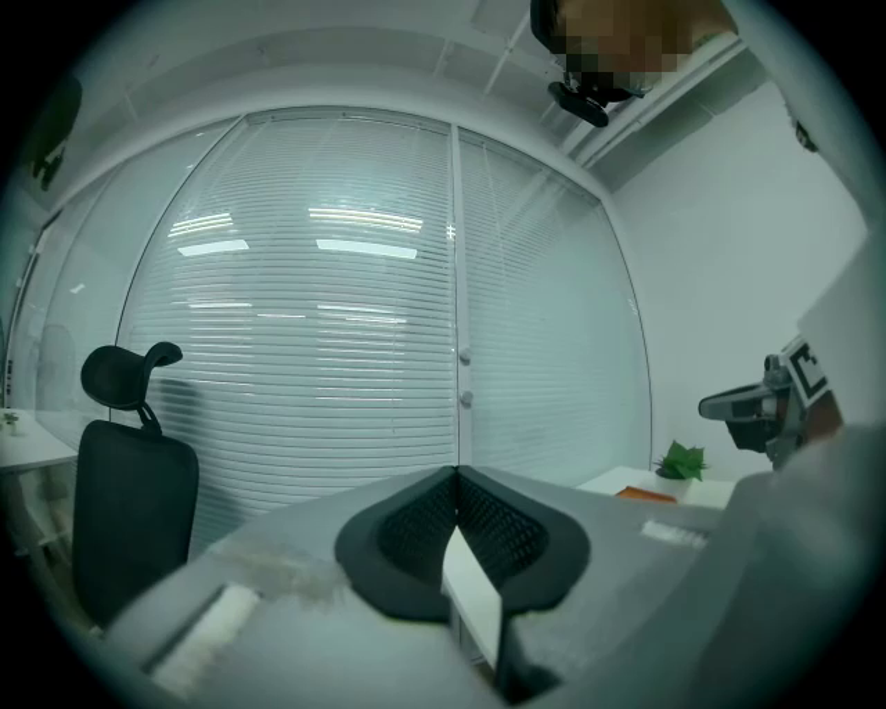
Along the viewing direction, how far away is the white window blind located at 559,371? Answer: approximately 24.7 inches
